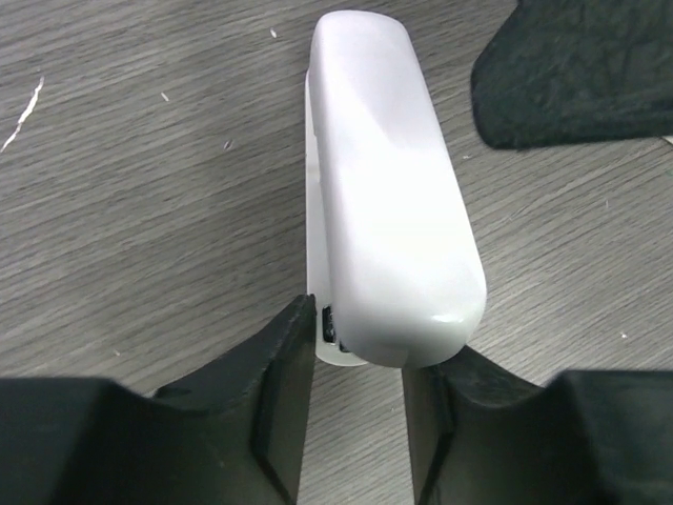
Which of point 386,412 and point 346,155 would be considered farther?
point 386,412

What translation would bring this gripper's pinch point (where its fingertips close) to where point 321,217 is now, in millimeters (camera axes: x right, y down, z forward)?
(-12, -31, 10)

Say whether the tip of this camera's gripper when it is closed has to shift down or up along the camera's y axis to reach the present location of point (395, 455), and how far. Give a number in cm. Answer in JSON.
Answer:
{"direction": "down", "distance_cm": 5.6}

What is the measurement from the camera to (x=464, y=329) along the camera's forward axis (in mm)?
84

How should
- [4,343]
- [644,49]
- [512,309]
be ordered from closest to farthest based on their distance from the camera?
[644,49]
[4,343]
[512,309]

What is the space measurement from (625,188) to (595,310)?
53 millimetres

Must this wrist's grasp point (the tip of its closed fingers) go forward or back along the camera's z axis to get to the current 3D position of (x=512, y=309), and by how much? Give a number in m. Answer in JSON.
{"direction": "forward", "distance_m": 0.025}

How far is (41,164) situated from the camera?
14.7 cm

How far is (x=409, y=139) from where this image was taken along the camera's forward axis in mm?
102

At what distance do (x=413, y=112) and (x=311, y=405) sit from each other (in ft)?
0.349

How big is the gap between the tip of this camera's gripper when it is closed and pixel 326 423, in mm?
45

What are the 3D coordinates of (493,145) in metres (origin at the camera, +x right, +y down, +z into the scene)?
(0.022, -0.015, 0.063)

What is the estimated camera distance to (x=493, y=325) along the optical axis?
0.173m

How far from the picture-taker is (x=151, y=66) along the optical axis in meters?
0.153

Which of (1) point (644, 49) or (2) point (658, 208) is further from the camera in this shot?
(2) point (658, 208)

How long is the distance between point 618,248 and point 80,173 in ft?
0.670

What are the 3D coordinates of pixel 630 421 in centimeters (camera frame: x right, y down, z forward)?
(2.1, 1.2, 3.1)

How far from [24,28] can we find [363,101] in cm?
11.5

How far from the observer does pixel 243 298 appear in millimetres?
158

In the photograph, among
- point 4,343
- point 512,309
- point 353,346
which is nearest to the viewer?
point 353,346

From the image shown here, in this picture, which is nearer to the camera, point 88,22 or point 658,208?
point 88,22

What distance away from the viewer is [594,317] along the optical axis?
0.593ft

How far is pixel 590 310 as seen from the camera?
0.180m

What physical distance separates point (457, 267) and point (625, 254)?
0.457 feet

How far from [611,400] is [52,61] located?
6.87 inches

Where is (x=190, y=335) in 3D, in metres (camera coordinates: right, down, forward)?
(-0.048, 0.028, 0.155)

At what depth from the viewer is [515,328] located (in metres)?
0.175
